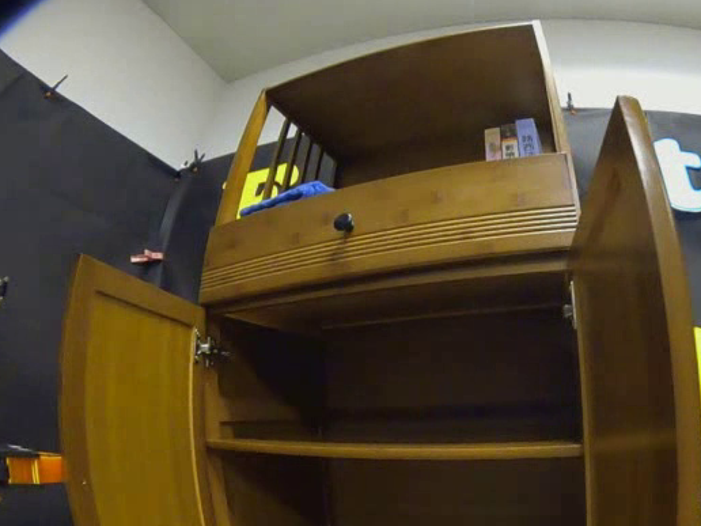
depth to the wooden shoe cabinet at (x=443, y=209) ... 0.534 m
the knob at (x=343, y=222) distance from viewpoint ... 0.577 m
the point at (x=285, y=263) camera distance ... 0.626 m
